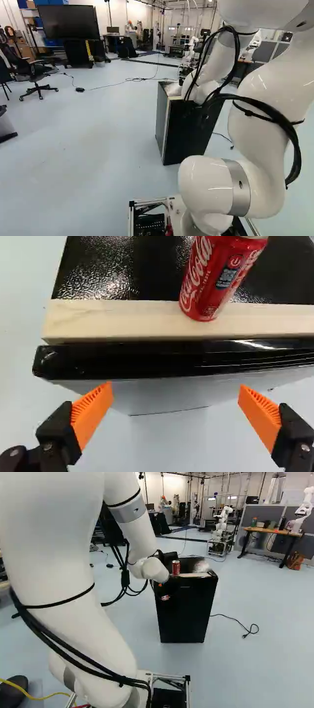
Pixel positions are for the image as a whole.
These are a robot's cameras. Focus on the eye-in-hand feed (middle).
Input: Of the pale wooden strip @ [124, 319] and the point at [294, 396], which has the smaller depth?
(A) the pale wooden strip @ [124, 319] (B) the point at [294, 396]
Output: A
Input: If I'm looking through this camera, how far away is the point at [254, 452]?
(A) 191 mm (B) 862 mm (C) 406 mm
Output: B
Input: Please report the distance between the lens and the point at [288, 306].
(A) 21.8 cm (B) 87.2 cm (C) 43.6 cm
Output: A
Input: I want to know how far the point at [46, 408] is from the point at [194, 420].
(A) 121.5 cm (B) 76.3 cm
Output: B
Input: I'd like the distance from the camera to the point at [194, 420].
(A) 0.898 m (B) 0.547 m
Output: A
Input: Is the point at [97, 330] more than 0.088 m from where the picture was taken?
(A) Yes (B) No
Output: A
